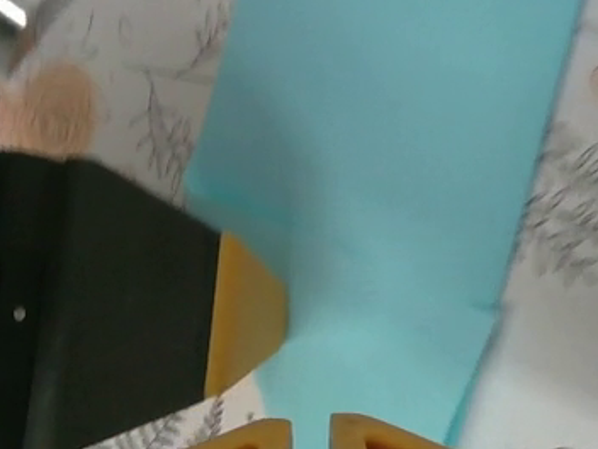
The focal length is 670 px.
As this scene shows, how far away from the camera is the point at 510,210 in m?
0.15

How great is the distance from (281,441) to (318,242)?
96 mm

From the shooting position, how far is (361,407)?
0.547ft

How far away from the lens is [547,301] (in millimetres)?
146

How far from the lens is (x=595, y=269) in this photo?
14.2 centimetres

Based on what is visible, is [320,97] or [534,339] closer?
[534,339]

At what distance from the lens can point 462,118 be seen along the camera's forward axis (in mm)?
159

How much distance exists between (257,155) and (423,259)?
0.188 ft

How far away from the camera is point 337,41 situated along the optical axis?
0.18m

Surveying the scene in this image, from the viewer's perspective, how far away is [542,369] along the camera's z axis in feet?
0.48

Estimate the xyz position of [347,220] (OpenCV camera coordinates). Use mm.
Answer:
(13, -1, 173)

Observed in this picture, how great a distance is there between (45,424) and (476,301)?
0.10 metres

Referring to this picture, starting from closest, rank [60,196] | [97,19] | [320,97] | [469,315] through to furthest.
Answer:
[60,196]
[469,315]
[320,97]
[97,19]

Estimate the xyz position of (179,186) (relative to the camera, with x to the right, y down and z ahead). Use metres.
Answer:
(-0.036, -0.012, 0.203)

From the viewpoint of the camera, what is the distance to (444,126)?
0.16m

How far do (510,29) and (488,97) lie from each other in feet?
0.06

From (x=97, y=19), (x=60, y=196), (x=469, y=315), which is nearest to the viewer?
(x=60, y=196)

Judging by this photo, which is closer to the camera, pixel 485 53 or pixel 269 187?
pixel 485 53

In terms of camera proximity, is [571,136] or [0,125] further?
[0,125]

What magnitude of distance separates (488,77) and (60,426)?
11.9 cm

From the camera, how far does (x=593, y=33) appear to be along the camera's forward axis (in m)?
0.15

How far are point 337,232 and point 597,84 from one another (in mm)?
71

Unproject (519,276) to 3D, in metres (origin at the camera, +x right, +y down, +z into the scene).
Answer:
(0.049, 0.012, 0.150)
